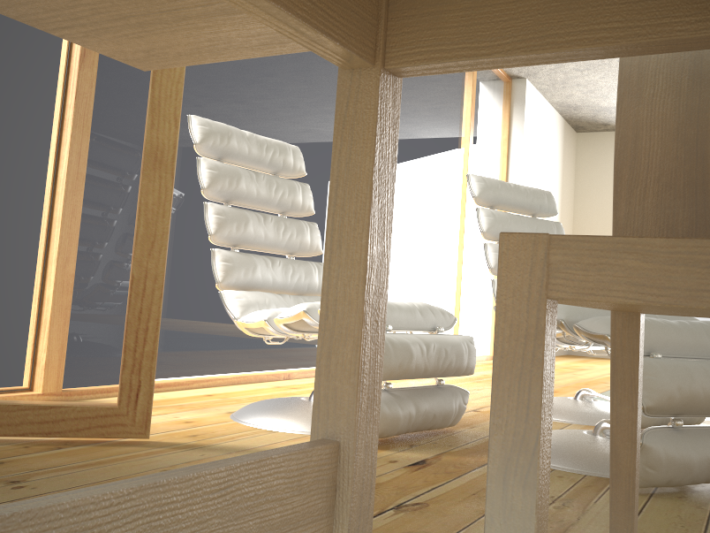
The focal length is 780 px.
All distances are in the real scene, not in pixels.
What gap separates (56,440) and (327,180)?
2.36m

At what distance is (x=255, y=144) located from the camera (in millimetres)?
2774

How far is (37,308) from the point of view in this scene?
6.16 feet

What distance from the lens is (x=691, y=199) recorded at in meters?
0.91

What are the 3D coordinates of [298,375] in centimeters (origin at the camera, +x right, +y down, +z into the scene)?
(-27, 52, 384)

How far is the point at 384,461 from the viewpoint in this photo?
1933 millimetres

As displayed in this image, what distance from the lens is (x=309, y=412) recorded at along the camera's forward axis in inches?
92.4

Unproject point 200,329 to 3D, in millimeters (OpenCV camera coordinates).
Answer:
(-622, 252, 3188)

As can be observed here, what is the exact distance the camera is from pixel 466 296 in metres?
6.01

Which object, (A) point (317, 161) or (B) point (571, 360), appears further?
(B) point (571, 360)

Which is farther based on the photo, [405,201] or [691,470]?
[405,201]

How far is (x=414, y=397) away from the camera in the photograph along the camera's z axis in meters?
2.26

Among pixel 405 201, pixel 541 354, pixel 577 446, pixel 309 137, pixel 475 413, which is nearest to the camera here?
pixel 541 354

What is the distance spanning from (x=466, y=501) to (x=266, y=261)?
1.24 m

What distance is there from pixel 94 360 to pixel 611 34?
1546 millimetres

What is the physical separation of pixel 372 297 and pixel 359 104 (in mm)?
207

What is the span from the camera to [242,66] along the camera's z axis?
3346 mm

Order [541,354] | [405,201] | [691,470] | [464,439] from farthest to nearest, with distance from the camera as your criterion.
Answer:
[405,201]
[464,439]
[691,470]
[541,354]

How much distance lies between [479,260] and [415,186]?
141 cm

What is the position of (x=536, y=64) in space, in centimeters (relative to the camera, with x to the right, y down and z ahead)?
(18, -20, 78)

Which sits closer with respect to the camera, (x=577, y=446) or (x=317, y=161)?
(x=577, y=446)

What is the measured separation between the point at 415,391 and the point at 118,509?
70.3 inches

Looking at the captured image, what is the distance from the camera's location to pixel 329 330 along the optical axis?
83 cm
